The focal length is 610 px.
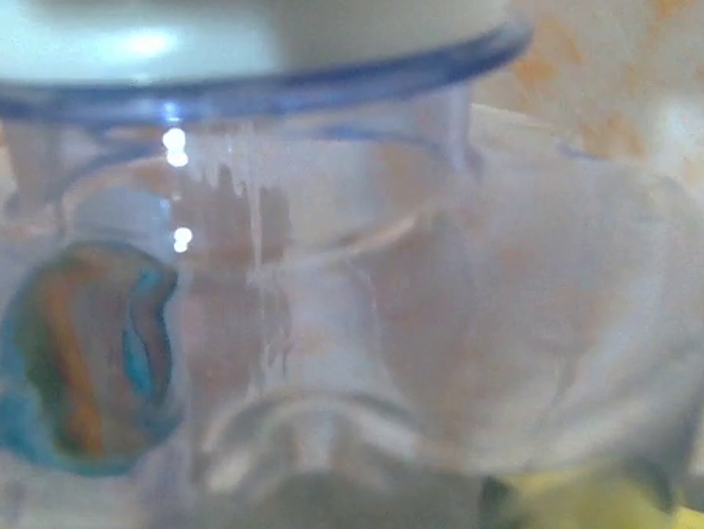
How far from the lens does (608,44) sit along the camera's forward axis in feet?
1.433

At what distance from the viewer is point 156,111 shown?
249 millimetres

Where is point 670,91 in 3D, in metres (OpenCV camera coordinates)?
(0.225, -0.123, 0.454)

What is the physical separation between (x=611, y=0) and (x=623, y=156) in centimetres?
11.8

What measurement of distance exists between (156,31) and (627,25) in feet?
1.100

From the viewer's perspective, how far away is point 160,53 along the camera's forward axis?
23.5 centimetres

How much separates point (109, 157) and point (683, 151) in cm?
42.0

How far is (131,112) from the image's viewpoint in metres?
0.248

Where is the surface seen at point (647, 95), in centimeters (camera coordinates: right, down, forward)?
(21.0, -12.1, 45.7)

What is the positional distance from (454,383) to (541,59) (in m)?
0.333

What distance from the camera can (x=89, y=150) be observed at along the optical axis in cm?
25.0

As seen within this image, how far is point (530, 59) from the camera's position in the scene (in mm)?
444

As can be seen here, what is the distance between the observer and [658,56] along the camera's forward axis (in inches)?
17.33

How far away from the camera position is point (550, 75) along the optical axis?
450mm

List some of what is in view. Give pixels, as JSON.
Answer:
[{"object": "clear bottle", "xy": [317, 357]}]
